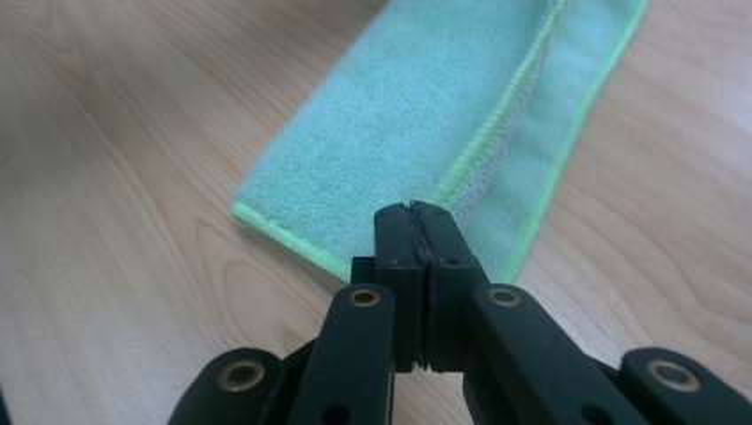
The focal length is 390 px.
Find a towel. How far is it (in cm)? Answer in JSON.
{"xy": [440, 119], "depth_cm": 19.7}
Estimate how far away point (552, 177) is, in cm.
17.6
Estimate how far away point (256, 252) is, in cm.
17.4
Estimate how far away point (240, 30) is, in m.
0.248
